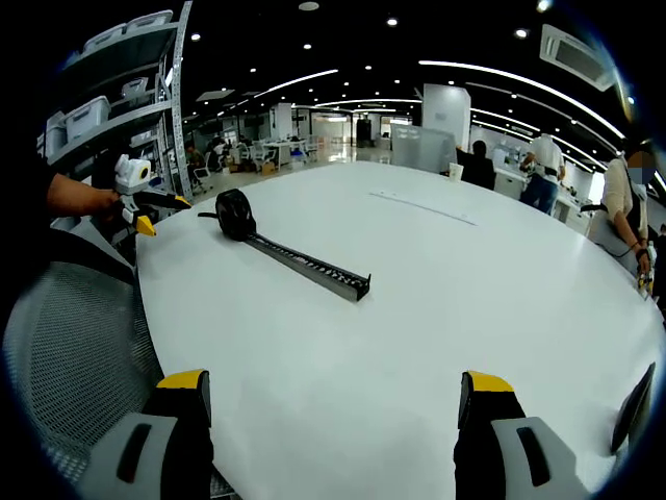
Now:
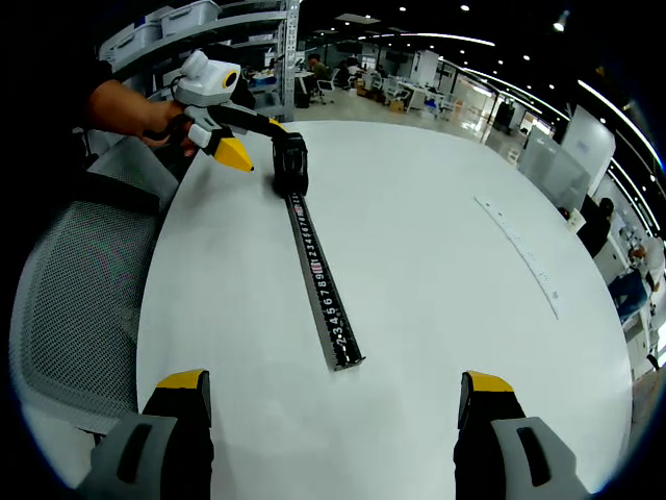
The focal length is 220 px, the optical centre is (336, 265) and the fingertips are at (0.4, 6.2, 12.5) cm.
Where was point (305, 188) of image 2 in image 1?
[254, 228]
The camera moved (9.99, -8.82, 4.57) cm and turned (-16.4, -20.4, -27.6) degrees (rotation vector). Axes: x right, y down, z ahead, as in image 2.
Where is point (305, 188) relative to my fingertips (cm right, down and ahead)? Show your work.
Same point in image 1: (254, 228)
Lens distortion: small
Corrected for the turn = (254, 228) rotated by (16.4, 20.4, 27.6) degrees = (372, 145)
Parallax in x = 372 − 305 = 67 px
Pixels from centre = 372 − 336 = 36 px
Depth = (focal length × move right − pixels from centre × move ahead) ÷ parallax = (220 × 9.99 − 36 × 4.57) ÷ 67 = (2197.8 − 164.52) ÷ 67 = 2033.28 ÷ 67 = 30.3 cm
Right of the camera ≈ -4.5 cm
Down from the camera ≈ -11.2 cm
From the fingertips = (right, down, depth) − fingertips = (-4.5, -11.2, 30.3) − (0.4, 6.2, 12.5) = (-4.9, -17.4, 17.8) cm
Between the fingers? no
